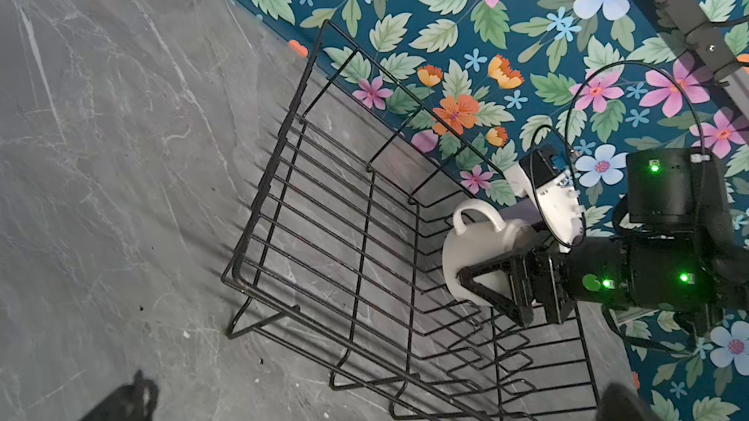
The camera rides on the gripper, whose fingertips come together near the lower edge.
**Measured only along the gripper's pointing direction, how far away from the fingertips is the mug at (475, 241) in centimetres? Tell me briefly.**
Close to 31.6cm.

**How much approach distance remains between the fingertips and the dish rack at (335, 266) in centimetres? Tell me briefly.**
About 33.4cm.

**Compute the lateral displacement of the mug at (475, 241) from the center of the fingertips. Answer in centimetres. Tell me briefly.**
Approximately 10.8cm to the right.

**Which way is the dish rack from the gripper, left or right? Tell me briefly.**
Easy: left.

